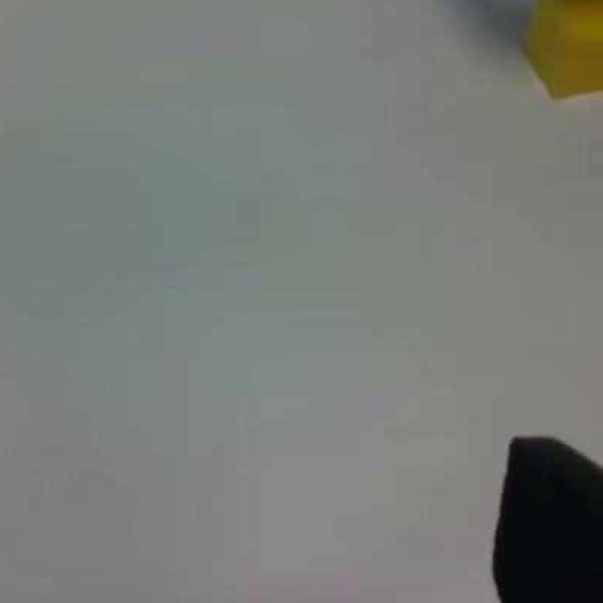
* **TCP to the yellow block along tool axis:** 33.8 cm
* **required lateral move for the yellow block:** Right
